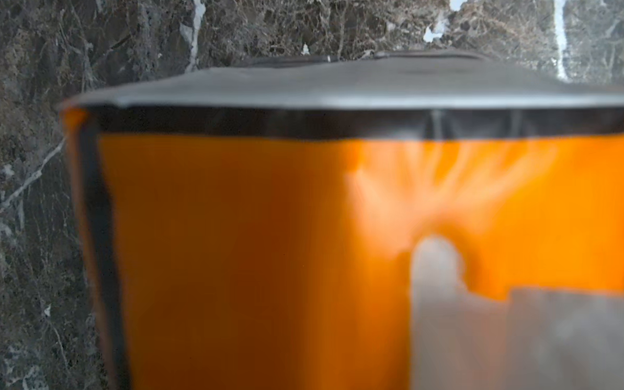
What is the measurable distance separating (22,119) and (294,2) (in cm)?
21.6

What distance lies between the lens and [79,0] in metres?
0.26

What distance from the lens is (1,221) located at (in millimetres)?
304

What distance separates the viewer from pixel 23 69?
0.911 feet

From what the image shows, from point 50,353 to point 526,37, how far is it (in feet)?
1.28

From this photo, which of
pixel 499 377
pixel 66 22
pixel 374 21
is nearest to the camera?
pixel 499 377

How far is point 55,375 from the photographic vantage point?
313 millimetres

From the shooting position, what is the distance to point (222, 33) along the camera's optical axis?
234 millimetres

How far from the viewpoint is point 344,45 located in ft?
0.71

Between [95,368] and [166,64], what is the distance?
21.4cm

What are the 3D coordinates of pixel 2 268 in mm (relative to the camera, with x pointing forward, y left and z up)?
(310, 226, -46)

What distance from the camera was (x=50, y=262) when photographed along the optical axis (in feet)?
0.98

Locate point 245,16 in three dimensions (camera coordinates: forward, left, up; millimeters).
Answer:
(228, 43, 112)

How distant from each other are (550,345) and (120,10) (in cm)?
29.5

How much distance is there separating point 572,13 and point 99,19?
0.31m

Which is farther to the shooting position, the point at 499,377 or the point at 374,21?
the point at 374,21

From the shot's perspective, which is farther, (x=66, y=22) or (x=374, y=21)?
(x=66, y=22)

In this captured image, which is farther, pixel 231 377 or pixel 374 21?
pixel 374 21

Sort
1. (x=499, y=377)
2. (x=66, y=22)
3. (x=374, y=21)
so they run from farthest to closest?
(x=66, y=22)
(x=374, y=21)
(x=499, y=377)

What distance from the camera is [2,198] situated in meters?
0.30

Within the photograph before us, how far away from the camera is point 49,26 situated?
26.6cm

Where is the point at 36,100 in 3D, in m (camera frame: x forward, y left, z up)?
(0.279, 0.195, 0.067)

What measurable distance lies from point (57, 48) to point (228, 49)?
0.421 ft
